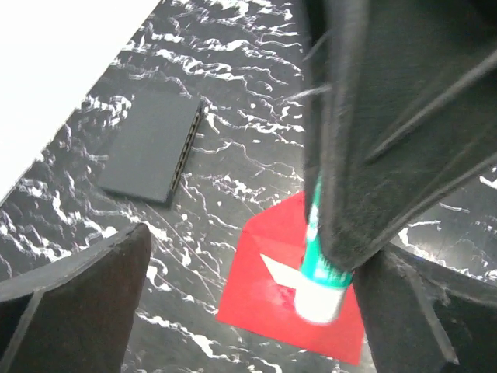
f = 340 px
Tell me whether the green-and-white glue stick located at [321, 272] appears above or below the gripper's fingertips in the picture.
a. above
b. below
b
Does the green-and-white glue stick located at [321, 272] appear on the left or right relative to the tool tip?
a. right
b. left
a
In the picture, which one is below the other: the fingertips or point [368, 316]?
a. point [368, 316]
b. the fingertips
a
